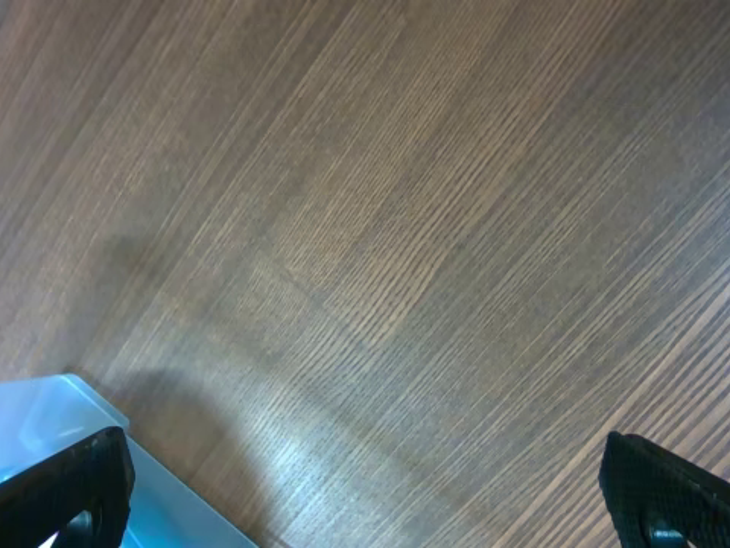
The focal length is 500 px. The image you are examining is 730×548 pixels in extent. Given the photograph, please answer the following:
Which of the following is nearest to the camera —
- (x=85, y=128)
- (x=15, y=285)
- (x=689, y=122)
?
(x=689, y=122)

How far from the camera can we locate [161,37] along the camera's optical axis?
0.341m

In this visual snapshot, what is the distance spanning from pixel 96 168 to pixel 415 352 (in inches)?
10.45

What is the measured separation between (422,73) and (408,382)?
18.0 cm

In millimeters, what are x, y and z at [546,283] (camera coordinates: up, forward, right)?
(-5, 264, 99)

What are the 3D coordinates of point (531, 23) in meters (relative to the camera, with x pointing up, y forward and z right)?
(0.136, 0.264, 0.091)

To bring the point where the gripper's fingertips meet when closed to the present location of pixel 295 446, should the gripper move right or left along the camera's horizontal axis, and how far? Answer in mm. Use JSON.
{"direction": "left", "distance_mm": 46}

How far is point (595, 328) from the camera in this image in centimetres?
25.7

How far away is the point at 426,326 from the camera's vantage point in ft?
0.936

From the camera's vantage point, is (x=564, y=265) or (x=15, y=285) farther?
(x=15, y=285)

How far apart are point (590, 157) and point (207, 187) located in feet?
0.775

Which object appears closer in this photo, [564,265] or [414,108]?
[564,265]

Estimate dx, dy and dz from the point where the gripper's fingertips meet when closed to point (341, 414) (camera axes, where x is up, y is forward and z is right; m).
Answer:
(-0.052, 0.208, -0.017)

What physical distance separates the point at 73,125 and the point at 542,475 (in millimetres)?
395

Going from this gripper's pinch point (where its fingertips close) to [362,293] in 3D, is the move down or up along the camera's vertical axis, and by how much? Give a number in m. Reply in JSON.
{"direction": "up", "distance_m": 0.023}

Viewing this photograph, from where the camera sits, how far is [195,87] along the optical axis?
0.333 meters

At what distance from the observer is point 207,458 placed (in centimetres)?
33.4

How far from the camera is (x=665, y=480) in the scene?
2.94 inches

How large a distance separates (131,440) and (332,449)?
0.500 feet

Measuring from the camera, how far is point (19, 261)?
0.387m

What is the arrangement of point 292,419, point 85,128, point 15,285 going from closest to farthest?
1. point 292,419
2. point 85,128
3. point 15,285

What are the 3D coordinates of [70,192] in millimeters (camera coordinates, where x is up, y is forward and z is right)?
(60, 369, -217)

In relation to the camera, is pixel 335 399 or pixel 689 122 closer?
pixel 689 122

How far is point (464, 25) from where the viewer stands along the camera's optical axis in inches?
10.86

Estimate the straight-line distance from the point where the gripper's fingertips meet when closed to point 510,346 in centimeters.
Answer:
19.2

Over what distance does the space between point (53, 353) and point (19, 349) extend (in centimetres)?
3.6

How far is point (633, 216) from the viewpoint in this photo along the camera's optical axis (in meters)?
0.250
